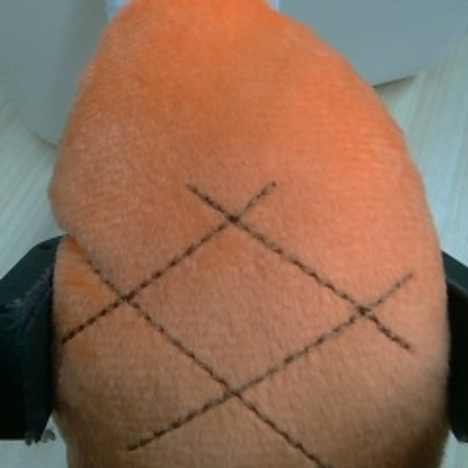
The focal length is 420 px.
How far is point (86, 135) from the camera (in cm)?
7.0
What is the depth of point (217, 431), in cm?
6.2
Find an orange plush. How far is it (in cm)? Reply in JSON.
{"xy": [238, 273], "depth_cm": 6.3}
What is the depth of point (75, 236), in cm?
6.9
